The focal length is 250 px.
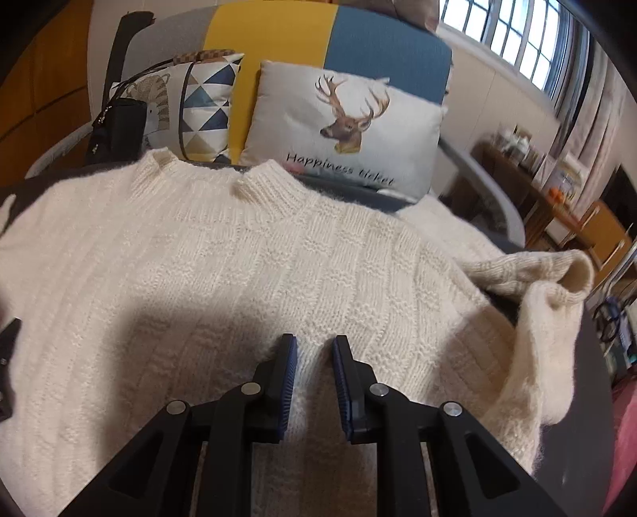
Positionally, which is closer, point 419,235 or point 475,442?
point 475,442

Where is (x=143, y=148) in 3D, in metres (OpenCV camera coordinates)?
(-0.503, -0.383, 0.520)

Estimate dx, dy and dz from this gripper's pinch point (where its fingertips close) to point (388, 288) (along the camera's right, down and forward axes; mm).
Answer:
(44, -30, 13)

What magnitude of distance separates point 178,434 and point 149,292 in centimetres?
9.6

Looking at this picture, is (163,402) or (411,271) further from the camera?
(411,271)

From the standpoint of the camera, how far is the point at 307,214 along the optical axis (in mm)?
168

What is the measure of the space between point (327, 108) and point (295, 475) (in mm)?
627

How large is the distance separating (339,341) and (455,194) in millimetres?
1247

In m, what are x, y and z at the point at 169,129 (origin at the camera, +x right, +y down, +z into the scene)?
(-0.393, -0.405, 0.489)

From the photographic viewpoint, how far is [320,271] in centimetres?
14.2

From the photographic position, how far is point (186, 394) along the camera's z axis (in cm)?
9.3

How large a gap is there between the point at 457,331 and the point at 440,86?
788 mm

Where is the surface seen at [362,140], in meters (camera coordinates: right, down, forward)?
(0.116, -0.332, 0.514)

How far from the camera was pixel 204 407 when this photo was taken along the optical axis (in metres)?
0.069

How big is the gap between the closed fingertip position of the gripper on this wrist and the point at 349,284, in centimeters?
3.9

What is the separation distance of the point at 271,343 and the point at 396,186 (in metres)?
0.596

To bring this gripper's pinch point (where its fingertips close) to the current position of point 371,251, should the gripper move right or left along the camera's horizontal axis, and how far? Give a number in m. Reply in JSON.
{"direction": "right", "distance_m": 0.036}

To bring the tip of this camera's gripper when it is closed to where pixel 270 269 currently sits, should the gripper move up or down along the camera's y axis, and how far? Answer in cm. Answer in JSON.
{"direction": "up", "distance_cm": 4.1}

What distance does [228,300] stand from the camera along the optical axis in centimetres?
12.4

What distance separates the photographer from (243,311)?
0.122 m

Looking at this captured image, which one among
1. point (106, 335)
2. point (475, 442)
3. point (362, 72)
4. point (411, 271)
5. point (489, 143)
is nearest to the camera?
point (475, 442)

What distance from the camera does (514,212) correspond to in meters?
0.362

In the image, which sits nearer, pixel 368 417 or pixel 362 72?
pixel 368 417

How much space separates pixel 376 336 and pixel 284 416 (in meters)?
0.069

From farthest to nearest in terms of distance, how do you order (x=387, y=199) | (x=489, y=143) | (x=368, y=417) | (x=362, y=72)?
(x=489, y=143)
(x=362, y=72)
(x=387, y=199)
(x=368, y=417)

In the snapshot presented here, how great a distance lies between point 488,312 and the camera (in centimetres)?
14.4

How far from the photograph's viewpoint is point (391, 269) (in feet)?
0.499
